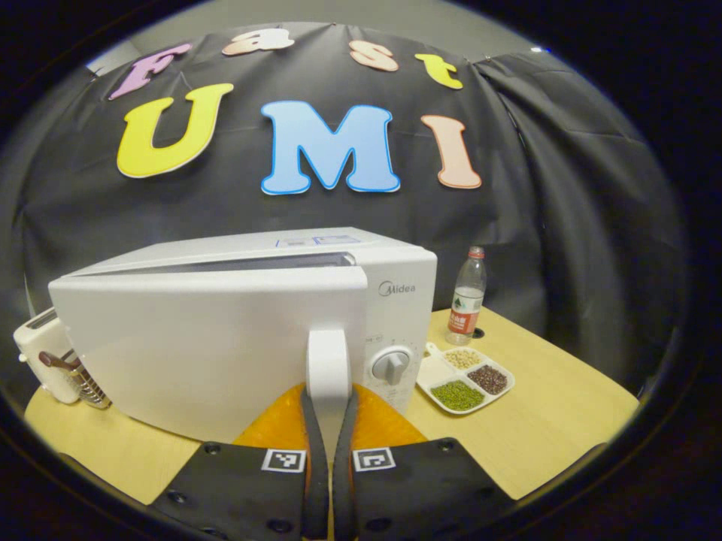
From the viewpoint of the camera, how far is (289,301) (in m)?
0.138

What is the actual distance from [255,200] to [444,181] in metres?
0.527

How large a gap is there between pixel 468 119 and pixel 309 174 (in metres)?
0.671

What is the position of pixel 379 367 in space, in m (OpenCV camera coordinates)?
(0.021, 0.108, 0.220)

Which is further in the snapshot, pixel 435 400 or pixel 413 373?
pixel 435 400

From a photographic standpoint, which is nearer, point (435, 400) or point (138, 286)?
point (138, 286)

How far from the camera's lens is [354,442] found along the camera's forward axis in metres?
0.078

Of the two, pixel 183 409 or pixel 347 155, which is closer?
pixel 183 409

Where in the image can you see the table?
[542, 428]

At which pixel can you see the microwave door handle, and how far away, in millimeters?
(328, 359), 128 millimeters

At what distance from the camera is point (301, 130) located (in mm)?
499

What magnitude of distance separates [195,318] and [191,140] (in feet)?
1.870

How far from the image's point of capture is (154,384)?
4.86 inches

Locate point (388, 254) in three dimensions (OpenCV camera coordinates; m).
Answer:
(0.023, -0.015, 0.195)

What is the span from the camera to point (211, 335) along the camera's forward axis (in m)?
0.130

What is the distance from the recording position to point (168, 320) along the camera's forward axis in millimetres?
120

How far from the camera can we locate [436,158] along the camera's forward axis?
63.1 cm

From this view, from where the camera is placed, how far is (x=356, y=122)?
54.1 centimetres

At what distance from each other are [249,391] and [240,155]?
564 mm

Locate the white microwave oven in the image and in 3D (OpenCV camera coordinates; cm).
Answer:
(395, 300), at (3.0, 2.9, 20.2)
